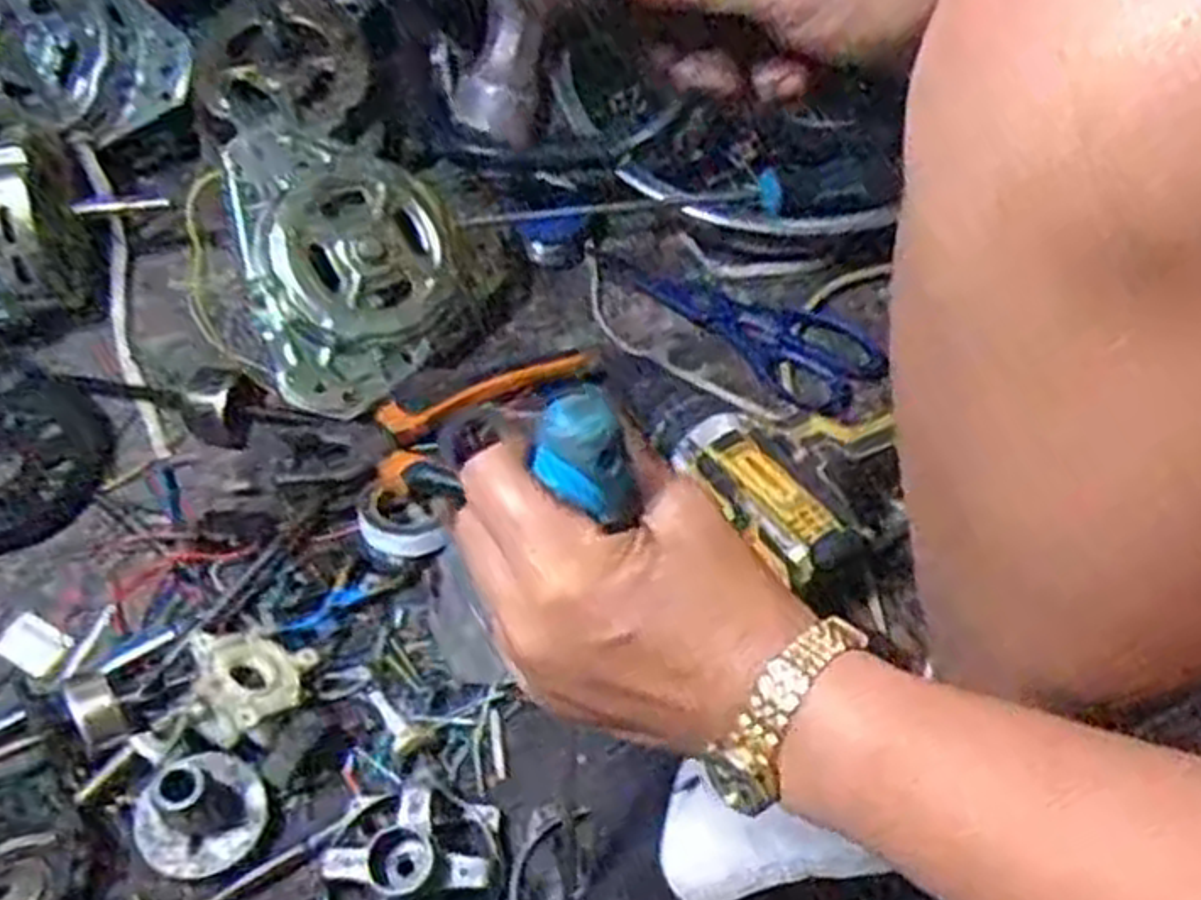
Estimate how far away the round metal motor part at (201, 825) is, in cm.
52.7
